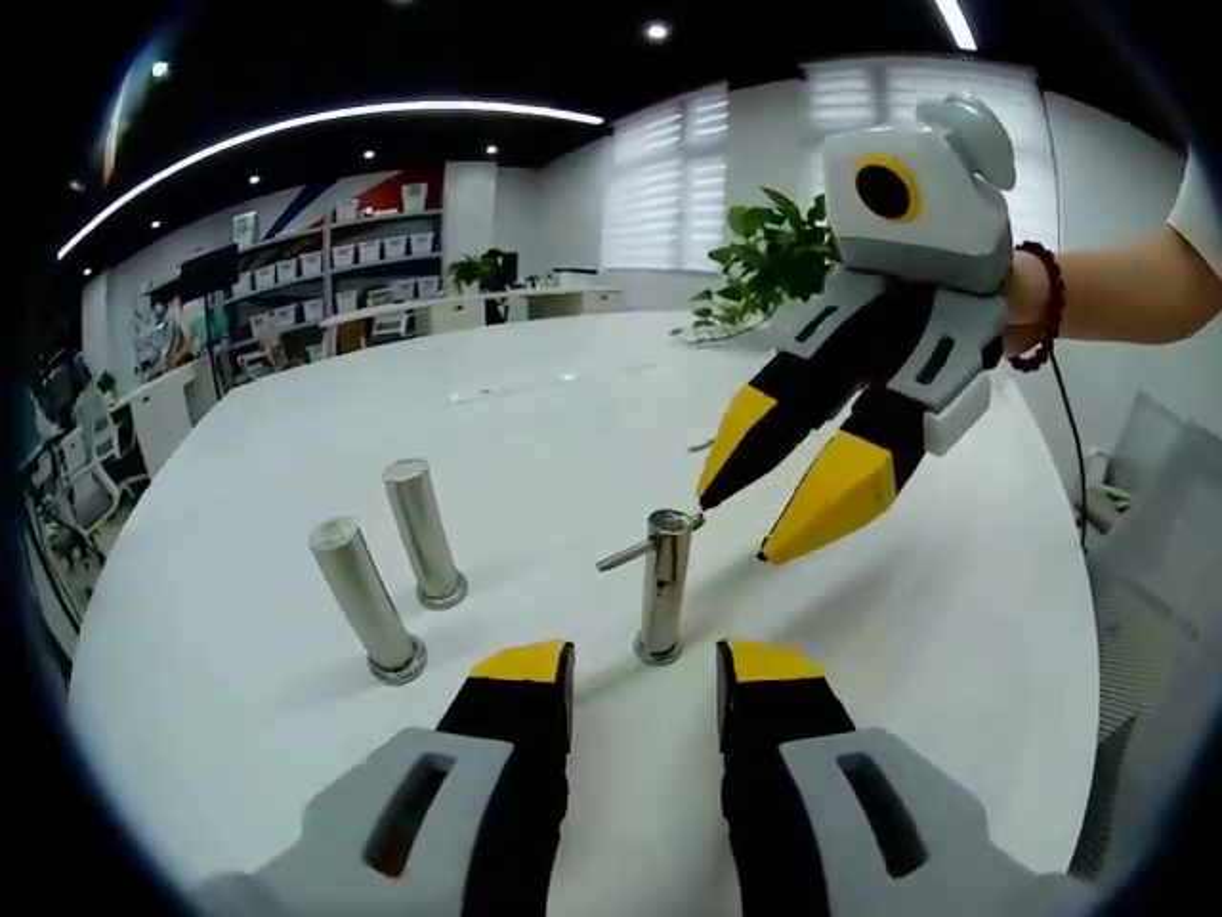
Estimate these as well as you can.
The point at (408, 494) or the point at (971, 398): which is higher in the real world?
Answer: the point at (971, 398)
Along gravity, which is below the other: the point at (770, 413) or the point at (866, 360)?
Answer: the point at (770, 413)
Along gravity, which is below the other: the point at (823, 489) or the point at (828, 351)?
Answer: the point at (823, 489)
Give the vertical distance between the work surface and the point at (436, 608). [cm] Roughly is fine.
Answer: about 0 cm
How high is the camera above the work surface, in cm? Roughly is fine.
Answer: about 13 cm
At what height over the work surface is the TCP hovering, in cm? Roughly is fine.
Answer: about 3 cm
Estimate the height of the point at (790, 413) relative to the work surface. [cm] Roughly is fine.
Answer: about 9 cm
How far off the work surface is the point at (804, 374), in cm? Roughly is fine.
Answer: about 10 cm
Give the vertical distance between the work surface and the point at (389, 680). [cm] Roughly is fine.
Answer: about 0 cm
